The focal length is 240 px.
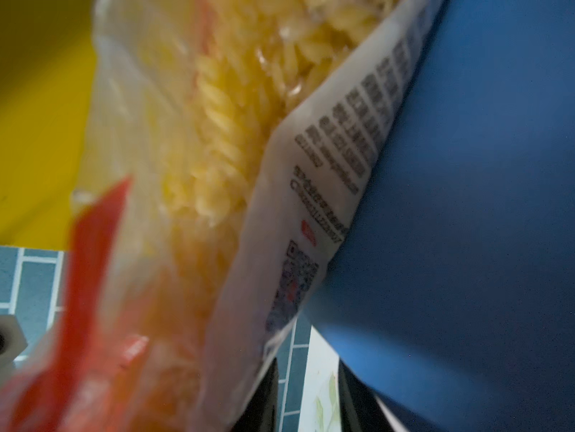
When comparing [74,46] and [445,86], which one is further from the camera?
[74,46]

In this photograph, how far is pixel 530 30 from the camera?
0.137ft

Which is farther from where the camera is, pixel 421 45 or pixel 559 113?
pixel 421 45

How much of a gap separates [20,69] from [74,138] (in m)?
0.04

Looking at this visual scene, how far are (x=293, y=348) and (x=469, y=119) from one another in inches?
19.44

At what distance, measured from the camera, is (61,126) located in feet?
0.53

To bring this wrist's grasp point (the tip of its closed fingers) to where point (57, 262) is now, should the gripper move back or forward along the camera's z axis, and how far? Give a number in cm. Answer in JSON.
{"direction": "forward", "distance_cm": 26.2}

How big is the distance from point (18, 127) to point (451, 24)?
21.7 centimetres

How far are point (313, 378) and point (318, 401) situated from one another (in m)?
0.03

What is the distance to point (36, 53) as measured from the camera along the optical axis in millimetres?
155

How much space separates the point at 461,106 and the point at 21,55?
22.3cm

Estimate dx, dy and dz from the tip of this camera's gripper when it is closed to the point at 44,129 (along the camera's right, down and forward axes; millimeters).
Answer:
(-150, -102, 65)

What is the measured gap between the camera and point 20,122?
0.15m

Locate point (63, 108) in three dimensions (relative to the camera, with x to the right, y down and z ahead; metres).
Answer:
(-0.135, -0.061, 0.160)

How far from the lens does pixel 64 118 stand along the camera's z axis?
0.16 meters

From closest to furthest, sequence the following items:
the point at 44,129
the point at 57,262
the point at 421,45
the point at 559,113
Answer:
1. the point at 559,113
2. the point at 421,45
3. the point at 44,129
4. the point at 57,262

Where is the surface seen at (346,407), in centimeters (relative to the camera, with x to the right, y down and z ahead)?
(1.7, 5.1, 6.6)

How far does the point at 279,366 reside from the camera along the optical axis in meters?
0.46

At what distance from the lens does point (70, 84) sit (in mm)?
160

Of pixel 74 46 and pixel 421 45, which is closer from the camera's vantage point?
pixel 421 45

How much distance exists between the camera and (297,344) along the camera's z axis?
0.47 metres

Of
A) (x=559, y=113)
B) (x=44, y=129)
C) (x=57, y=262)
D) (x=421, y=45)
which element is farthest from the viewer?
(x=57, y=262)

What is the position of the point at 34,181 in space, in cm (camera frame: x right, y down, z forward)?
(-15.1, -1.9, 15.8)

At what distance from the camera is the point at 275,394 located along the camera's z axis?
0.08 meters

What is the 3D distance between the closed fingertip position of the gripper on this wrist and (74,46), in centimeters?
21.1

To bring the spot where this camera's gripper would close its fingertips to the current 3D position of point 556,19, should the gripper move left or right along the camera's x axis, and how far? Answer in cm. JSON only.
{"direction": "right", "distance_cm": 4.0}
